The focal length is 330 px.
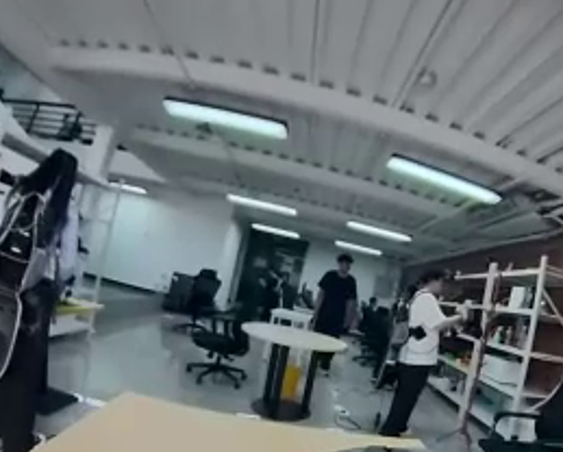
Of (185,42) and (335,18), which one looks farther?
(185,42)

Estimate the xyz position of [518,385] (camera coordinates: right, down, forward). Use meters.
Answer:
(2.125, 1.447, 2.234)

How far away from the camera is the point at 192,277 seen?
5.44 m

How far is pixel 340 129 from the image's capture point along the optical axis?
345.2cm

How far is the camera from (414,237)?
16.524 ft

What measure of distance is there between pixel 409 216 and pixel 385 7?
145.90 inches

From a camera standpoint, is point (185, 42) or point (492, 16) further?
point (185, 42)

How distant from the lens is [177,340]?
4633mm

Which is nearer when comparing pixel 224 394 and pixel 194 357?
pixel 224 394

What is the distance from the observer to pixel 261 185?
5393 mm

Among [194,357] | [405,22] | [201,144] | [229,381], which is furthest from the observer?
[201,144]

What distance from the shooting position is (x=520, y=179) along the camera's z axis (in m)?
2.58

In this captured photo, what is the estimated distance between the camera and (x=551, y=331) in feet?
8.43

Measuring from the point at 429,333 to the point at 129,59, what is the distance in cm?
358.7

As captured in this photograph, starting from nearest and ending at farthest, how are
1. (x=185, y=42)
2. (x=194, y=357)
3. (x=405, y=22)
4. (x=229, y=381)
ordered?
(x=405, y=22) → (x=185, y=42) → (x=229, y=381) → (x=194, y=357)

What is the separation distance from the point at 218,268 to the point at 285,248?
113.0cm

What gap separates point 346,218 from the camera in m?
5.20

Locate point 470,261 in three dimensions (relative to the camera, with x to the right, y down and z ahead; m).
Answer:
(3.083, 0.520, 4.782)

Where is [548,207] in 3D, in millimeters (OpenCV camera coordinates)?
(2803, -321, 2786)

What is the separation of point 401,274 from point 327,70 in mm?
3856

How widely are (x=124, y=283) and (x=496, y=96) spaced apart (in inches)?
231.00

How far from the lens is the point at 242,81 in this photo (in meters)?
2.85

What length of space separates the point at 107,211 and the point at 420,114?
4.22 meters
